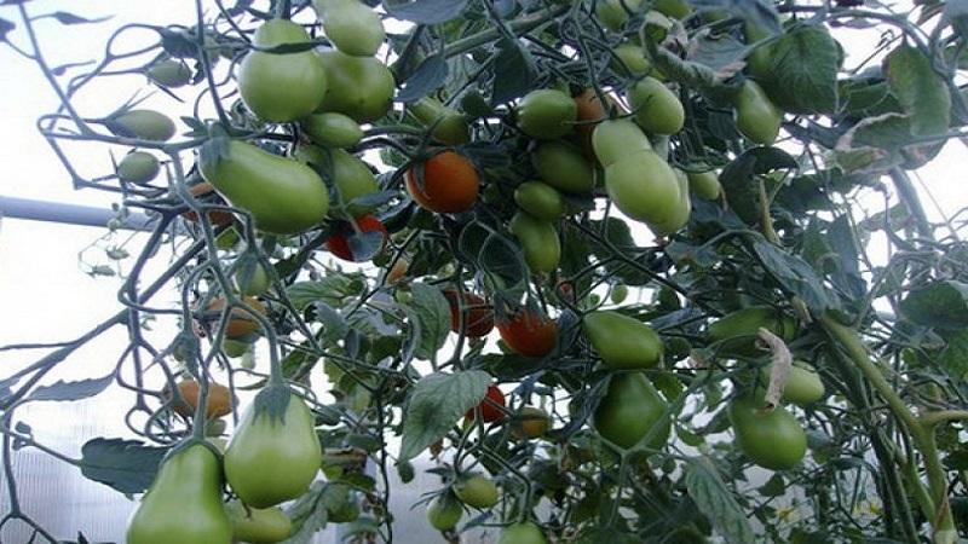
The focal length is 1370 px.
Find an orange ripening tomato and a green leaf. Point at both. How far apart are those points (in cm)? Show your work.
Orange ripening tomato: at (444, 184), depth ~ 89.7 cm
Green leaf: at (439, 408), depth ~ 86.0 cm
Gap in the image plane ~ 14.3 cm
Depth gap = 89.7 - 86.0 = 3.7 cm
Distance = sqrt(gap in the image plane**2 + depth gap**2) = sqrt(14.3**2 + 3.7**2) = 14.8 cm
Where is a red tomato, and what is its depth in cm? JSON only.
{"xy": [344, 237], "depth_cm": 92.5}
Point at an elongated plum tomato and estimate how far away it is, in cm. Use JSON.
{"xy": [266, 186], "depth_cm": 76.8}
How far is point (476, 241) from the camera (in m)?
0.987
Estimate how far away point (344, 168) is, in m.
0.855
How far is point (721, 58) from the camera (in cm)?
83.6
